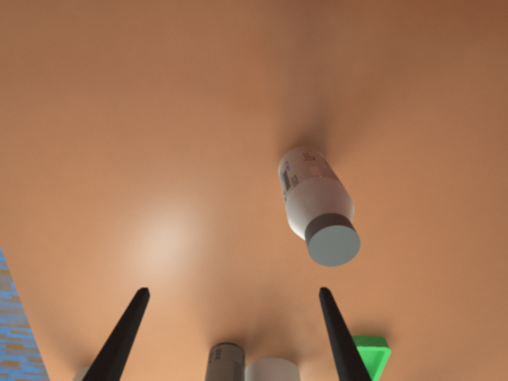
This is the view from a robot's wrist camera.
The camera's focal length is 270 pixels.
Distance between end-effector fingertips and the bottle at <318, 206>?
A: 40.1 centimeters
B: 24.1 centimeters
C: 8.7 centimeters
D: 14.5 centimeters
C
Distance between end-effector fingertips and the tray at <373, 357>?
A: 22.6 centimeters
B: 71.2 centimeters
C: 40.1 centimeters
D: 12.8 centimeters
C
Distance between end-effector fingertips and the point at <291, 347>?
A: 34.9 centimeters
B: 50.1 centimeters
A
